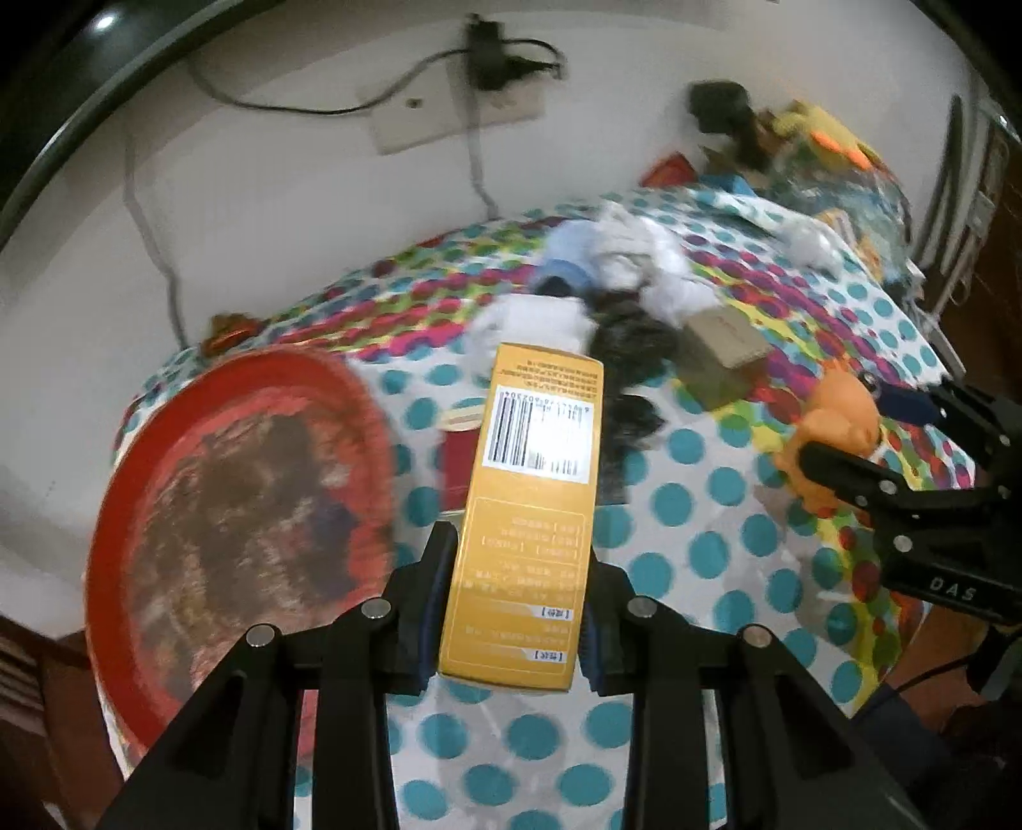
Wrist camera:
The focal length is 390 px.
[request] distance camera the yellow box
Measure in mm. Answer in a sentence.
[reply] The yellow box is at a depth of 80 mm.
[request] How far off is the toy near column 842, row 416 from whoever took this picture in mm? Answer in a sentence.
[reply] The toy near column 842, row 416 appears at a camera distance of 129 mm.
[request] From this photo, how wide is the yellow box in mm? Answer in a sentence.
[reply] The yellow box has a width of 29 mm.
